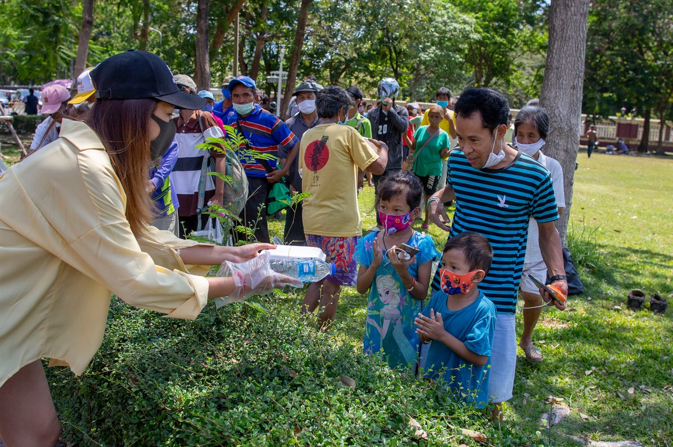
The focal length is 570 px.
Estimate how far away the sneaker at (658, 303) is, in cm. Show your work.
Opposite edges: (657, 293), (657, 313)
Actual size across the line of sight ≈ 22.8 cm
Apparent size = 313 − 293 = 20 px
Depth = focal length × actual size / apparent size = 570 × 22.8 / 20 = 649.8 cm
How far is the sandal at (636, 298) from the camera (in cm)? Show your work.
Opposite edges: (636, 288), (636, 310)
Actual size across the line of sight ≈ 24.6 cm
Apparent size = 310 − 288 = 22 px
Depth = focal length × actual size / apparent size = 570 × 24.6 / 22 = 637.4 cm
